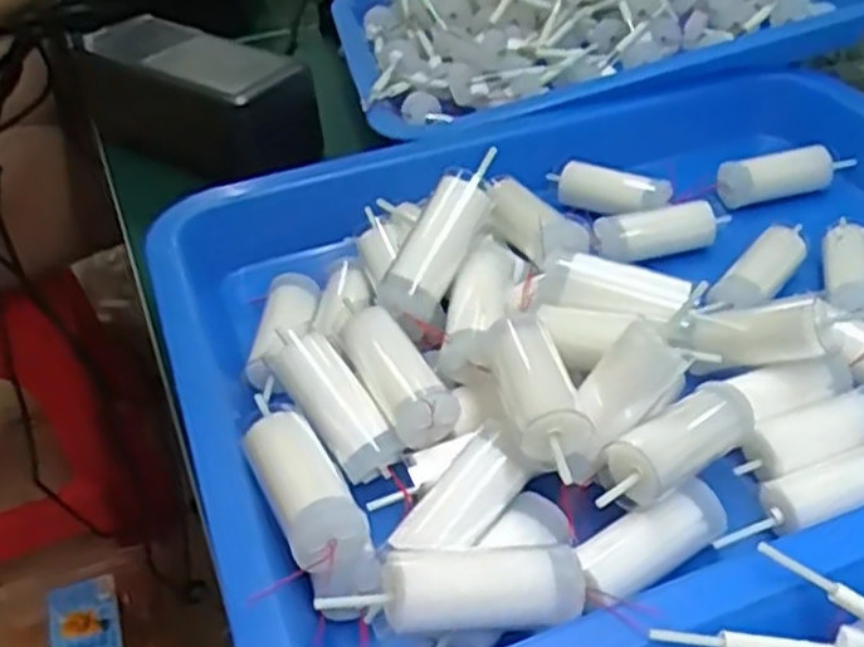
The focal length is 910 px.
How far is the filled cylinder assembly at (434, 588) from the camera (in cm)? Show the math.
Edge pixels: (314, 600), (587, 588)
Physical size ≈ 6.7 cm
Size in the image = √((587 − 314)² + (600 − 588)²) = 273 px
Distance = focal length × physical size / size in the image = 910 × 6.7 / 273 = 22.3 cm
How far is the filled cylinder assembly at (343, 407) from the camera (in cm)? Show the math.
Edge pixels: (284, 333), (384, 473)
Physical size ≈ 5.4 cm
Size in the image = √((384 − 284)² + (473 − 333)²) = 172 px
Distance = focal length × physical size / size in the image = 910 × 5.4 / 172 = 28.6 cm
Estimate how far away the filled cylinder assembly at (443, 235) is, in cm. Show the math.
Edge pixels: (496, 147), (398, 316)
Physical size ≈ 6.7 cm
Size in the image = √((496 − 398)² + (316 − 147)²) = 195 px
Distance = focal length × physical size / size in the image = 910 × 6.7 / 195 = 31.3 cm
